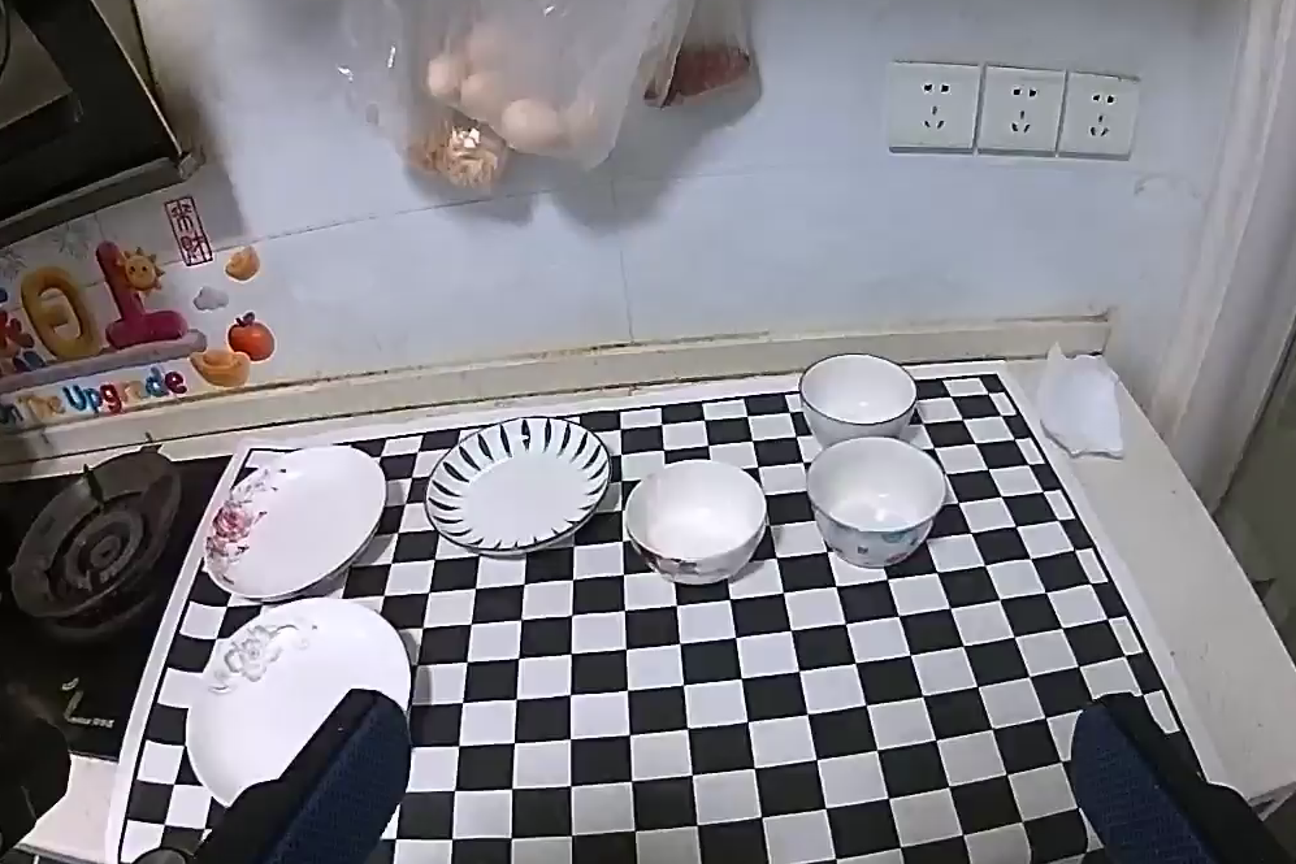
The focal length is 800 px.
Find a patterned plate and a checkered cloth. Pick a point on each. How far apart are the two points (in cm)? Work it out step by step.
Patterned plate: at (516, 485), depth ≈ 74.8 cm
Checkered cloth: at (783, 785), depth ≈ 51.6 cm
Gap across the image ≈ 31.4 cm
Depth gap = 74.8 - 51.6 = 23.2 cm
Total distance = √(gap across the image² + depth gap²) = √(31.4² + 23.2²) = 39.0 cm
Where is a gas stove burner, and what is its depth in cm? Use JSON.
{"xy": [90, 556], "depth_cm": 65.0}
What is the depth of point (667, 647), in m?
0.607
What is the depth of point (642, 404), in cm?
83.1
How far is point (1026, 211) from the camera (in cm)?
76.2
